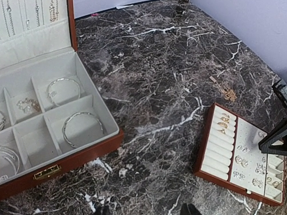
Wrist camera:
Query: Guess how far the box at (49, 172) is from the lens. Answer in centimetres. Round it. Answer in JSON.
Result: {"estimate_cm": 21}
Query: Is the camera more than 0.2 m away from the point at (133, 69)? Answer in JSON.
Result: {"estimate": true}
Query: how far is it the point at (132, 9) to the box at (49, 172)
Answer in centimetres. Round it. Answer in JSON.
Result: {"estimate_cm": 51}
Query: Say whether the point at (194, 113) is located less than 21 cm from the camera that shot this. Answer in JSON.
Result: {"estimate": false}
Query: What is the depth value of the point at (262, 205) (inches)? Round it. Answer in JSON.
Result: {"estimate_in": 12}
